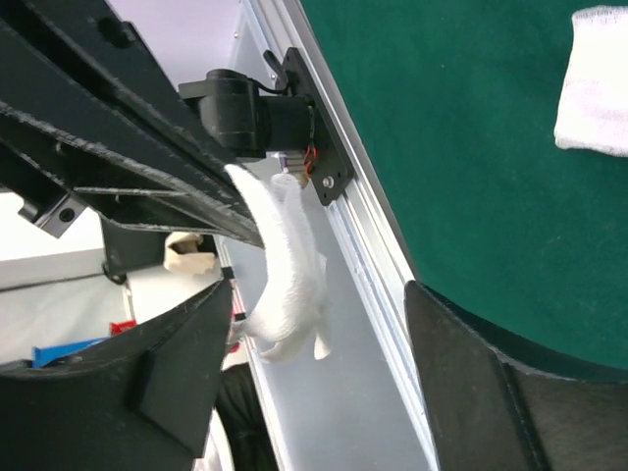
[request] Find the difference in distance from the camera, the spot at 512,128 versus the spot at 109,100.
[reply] approx. 14 cm
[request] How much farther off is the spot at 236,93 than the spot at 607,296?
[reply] approx. 16 cm
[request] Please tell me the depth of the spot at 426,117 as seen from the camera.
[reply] approx. 31 cm
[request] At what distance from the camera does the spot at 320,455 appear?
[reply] approx. 59 cm
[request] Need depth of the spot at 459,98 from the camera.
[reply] approx. 28 cm
